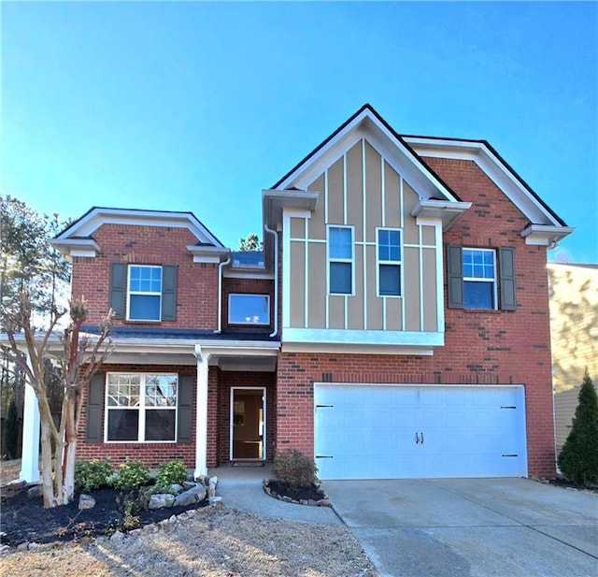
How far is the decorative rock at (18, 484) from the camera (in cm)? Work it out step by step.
Endpoints: (7, 488), (26, 481)
Actual size: about 36.5 cm
Size in the image = sqrt((26 - 7)^2 + (488 - 481)^2) = 20 px
Focal length: about 530 px
Depth = focal length * actual size / size in the image = 530 * 36.5 / 20 = 967.2 cm
